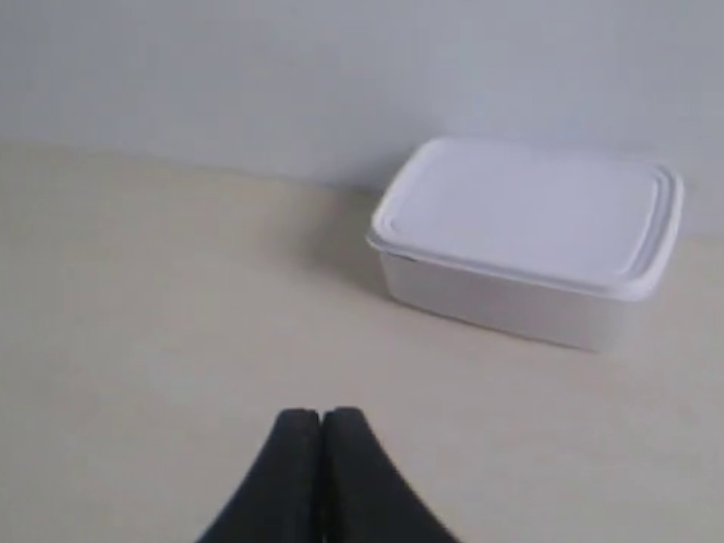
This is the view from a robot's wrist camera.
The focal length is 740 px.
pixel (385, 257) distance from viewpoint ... 517 mm
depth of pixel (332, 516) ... 94 mm
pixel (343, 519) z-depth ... 86 mm
